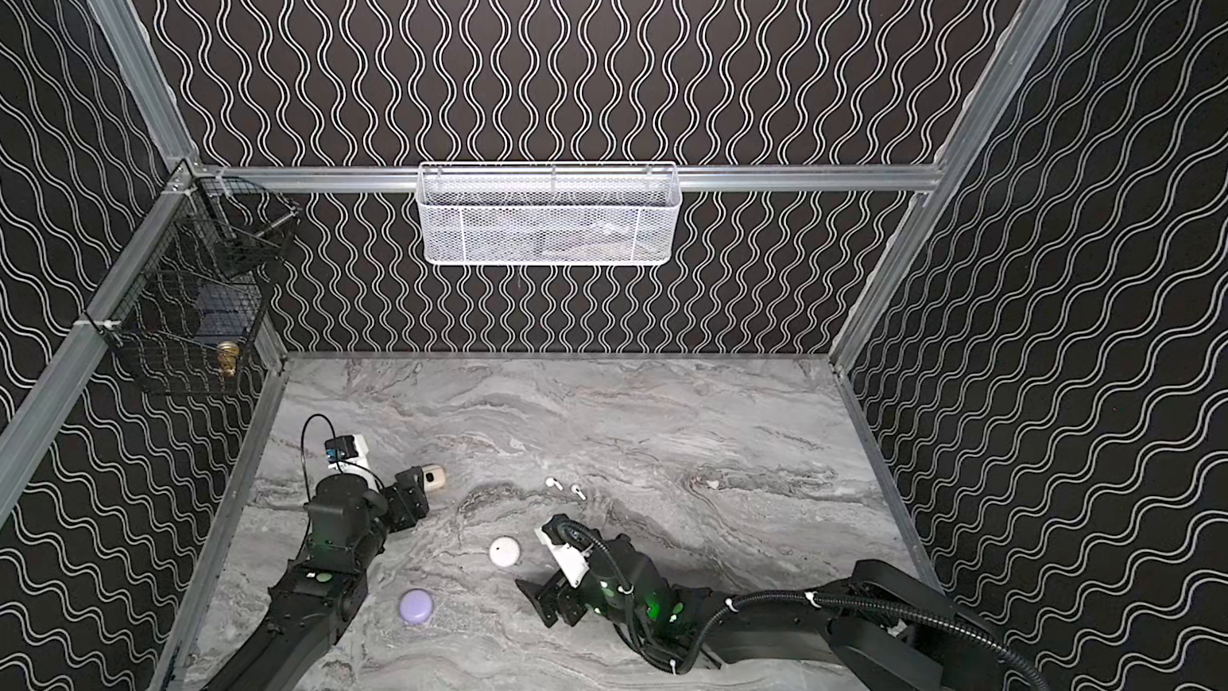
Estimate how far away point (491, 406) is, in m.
1.145
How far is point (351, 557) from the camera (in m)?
0.654
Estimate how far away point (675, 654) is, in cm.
65.1
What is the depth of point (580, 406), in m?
1.150
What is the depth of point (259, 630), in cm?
55.3
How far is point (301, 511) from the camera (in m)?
1.009
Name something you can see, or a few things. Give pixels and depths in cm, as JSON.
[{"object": "small brass object", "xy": [229, 350], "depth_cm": 83.2}, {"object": "black wire basket", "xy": [199, 296], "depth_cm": 92.5}, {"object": "purple round disc", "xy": [416, 606], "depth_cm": 88.9}]
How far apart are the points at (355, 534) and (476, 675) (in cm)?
31.5
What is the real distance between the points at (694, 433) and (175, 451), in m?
0.879
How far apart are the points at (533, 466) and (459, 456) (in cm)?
13.5
